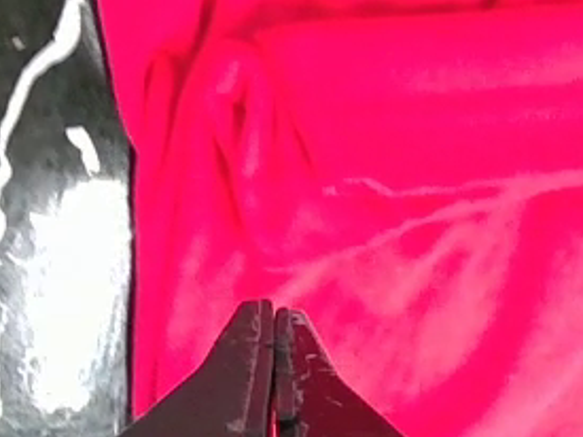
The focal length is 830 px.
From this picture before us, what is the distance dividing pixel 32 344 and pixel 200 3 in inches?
3.74

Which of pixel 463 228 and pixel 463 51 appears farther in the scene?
pixel 463 228

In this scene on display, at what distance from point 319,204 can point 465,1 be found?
2.59 inches

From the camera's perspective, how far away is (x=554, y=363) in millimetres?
234

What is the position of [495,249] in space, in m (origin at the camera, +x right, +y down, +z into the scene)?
(0.055, 0.008, 0.223)

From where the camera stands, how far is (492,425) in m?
0.23

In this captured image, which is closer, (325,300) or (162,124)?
(162,124)

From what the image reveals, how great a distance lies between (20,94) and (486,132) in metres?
0.11

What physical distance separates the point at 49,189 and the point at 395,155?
8.1cm

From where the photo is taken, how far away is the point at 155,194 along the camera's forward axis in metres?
0.19

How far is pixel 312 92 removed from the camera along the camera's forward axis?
176mm

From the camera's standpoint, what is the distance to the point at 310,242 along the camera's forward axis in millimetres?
179

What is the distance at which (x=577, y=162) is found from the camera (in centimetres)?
20.5

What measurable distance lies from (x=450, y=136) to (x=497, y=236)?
44 mm

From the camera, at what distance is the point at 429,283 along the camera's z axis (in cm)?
22.0

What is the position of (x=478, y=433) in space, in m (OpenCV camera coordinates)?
(0.053, 0.061, 0.235)

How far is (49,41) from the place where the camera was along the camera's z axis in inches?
7.20

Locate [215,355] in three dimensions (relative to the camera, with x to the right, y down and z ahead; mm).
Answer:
(-11, 19, 117)

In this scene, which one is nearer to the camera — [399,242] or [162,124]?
[162,124]

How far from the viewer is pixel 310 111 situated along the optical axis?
0.573 feet
